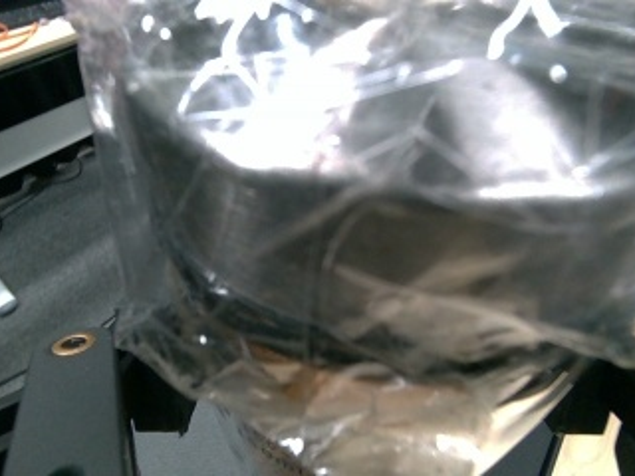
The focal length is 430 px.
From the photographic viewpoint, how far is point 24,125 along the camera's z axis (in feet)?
5.379

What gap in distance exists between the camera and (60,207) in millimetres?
1847

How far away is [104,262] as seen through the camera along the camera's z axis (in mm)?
1566

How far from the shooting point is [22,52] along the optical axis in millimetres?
1173

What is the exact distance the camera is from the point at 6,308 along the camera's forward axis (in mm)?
1402

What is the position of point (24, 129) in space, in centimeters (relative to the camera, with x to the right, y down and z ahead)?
(-113.6, -42.1, 164.3)

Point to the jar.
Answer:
[391,227]

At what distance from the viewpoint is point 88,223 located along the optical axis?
1.757 meters

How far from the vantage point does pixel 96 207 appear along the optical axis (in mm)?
1834

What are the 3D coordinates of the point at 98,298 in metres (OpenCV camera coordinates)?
(-0.741, 0.204, 1.439)

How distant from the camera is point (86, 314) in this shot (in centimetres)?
138.8
